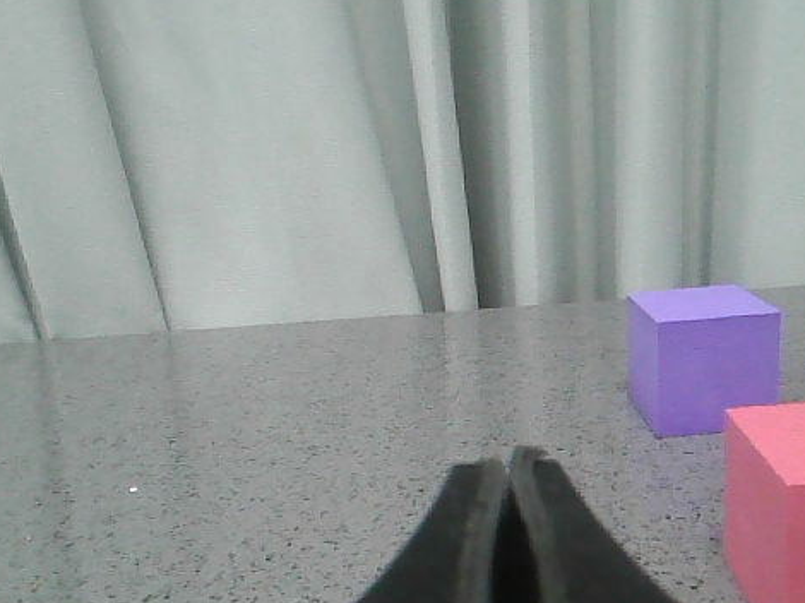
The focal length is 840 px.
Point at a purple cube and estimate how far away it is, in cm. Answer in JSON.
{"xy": [701, 343], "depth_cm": 40.4}
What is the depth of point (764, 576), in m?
0.267
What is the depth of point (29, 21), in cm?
58.9
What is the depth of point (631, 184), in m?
0.665
